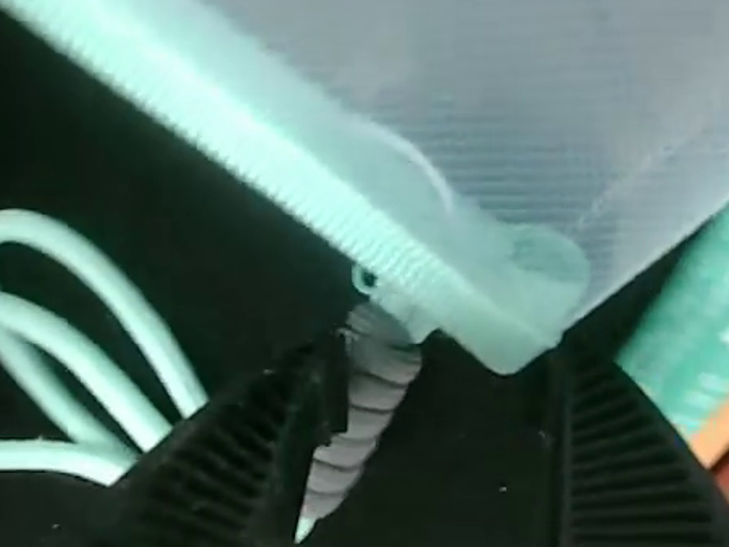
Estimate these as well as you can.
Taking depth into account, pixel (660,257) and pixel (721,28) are 0.04 m apart.
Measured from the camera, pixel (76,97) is 0.12 m away.
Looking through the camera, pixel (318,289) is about 0.13 m away.
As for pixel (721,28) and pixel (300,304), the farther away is pixel (300,304).
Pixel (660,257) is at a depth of 0.12 m.
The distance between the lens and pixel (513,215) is 0.12 m.
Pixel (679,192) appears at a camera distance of 0.11 m.
